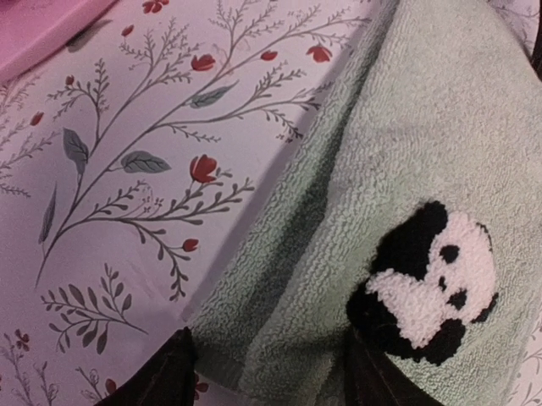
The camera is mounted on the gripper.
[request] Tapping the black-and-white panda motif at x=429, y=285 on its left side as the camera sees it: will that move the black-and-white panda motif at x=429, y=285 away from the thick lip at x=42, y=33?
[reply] Yes
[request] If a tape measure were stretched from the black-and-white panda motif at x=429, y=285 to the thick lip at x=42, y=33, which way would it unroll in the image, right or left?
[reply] Left
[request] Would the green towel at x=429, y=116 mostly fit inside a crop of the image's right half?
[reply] Yes
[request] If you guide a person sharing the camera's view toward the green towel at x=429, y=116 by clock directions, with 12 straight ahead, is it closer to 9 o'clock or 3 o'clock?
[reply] 3 o'clock
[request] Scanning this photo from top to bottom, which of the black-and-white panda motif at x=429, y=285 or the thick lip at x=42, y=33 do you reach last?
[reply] The black-and-white panda motif
